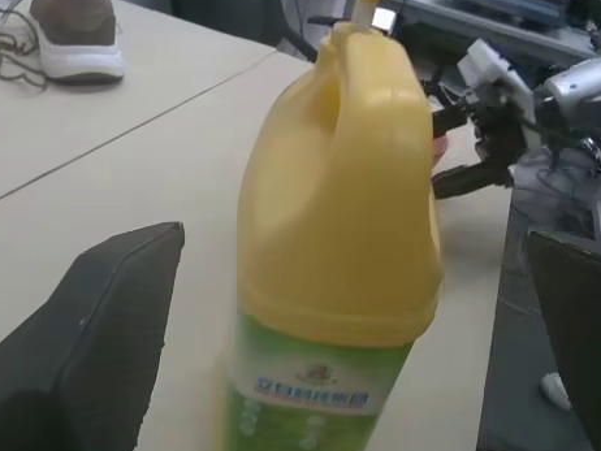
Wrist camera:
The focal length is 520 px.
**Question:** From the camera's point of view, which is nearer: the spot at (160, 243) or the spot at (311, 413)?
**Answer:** The spot at (160, 243)

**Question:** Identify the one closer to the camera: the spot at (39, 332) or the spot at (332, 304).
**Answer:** The spot at (39, 332)

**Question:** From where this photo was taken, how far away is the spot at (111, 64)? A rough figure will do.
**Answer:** 569 mm

